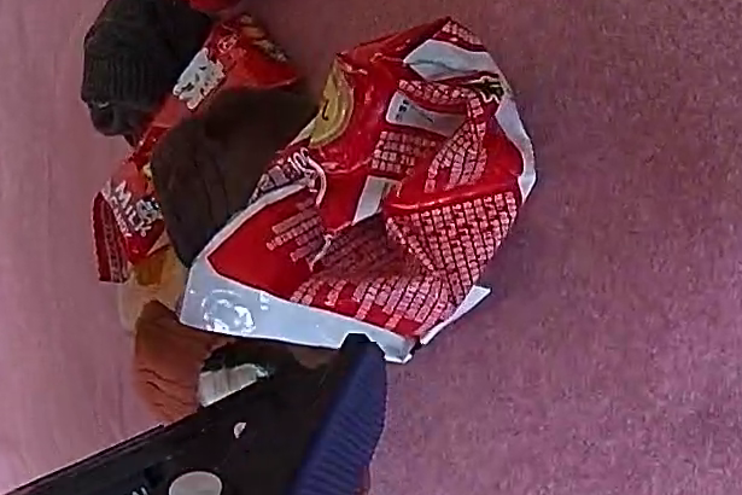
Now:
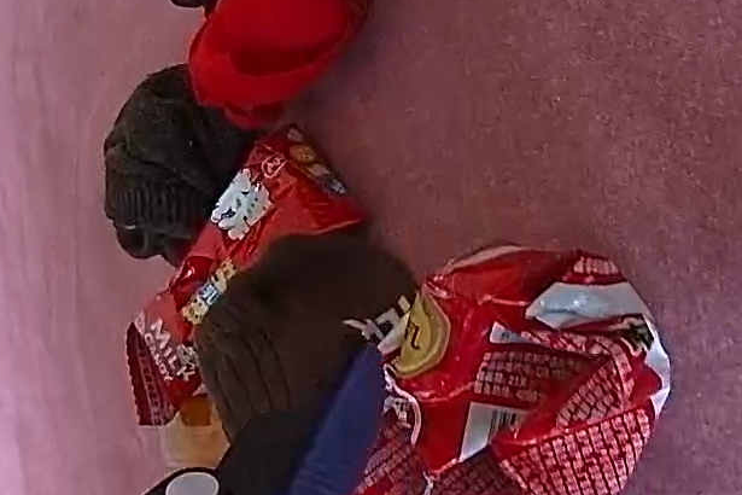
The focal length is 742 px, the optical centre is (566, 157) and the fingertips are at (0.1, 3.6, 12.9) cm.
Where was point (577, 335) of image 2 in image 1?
[444, 85]
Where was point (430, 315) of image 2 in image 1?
[338, 89]
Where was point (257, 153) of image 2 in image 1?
[214, 34]
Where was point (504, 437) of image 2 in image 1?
[391, 200]
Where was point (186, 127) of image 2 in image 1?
[155, 17]
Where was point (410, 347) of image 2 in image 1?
[322, 119]
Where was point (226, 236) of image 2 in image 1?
[184, 106]
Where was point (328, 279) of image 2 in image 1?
[268, 119]
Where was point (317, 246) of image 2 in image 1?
[259, 95]
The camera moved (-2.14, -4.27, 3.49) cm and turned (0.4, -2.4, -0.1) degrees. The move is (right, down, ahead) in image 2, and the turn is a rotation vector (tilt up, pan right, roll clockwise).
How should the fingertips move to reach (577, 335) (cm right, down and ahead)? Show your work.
Same point in image 1: (444, 85)
Lens distortion: small
Without the rotation = (444, 85) rotated by (-0.4, 2.4, 0.1) degrees = (476, 90)
Shift in y = 90 − 335 = -245 px
Pixels from centre = 90 − 157 = -67 px
Depth = (focal length × move down − pixels from centre × move ahead) ÷ shift = (742 × (-4.27) − (-67) × 3.49) ÷ (-245) = (-3168.34 − (-233.83)) ÷ (-245) = -2934.51 ÷ (-245) = 12.0 cm
Right of the camera = (x − centre x) × depth ÷ focal length = (577 − 566) × 12.0 ÷ 742 = 0.2 cm
Down from the camera = (y − centre y) × depth ÷ focal length = (335 − 157) × 12.0 ÷ 742 = 2.9 cm
Offset = (right, down, depth) − fingertips = (0.2, 2.9, 12.0) − (0.1, 3.6, 12.9) = (0.1, -0.7, -0.9) cm
Between the fingers? yes
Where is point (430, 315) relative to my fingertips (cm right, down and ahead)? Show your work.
Same point in image 1: (338, 89)
Lens distortion: small
Without the rotation = (338, 89) rotated by (-0.4, 2.4, 0.1) degrees = (372, 95)
Shift in y = 95 − 315 = -220 px
Pixels from centre = 95 − 157 = -62 px
Depth = (focal length × move down − pixels from centre × move ahead) ÷ shift = (742 × (-4.27) − (-62) × 3.49) ÷ (-220) = (-3168.34 − (-216.38)) ÷ (-220) = -2951.96 ÷ (-220) = 13.4 cm
Right of the camera = (x − centre x) × depth ÷ focal length = (430 − 566) × 13.4 ÷ 742 = -2.5 cm
Down from the camera = (y − centre y) × depth ÷ focal length = (315 − 157) × 13.4 ÷ 742 = 2.9 cm
Offset = (right, down, depth) − fingertips = (-2.5, 2.9, 13.4) − (0.1, 3.6, 12.9) = (-2.6, -0.7, 0.5) cm
Between the fingers? maybe
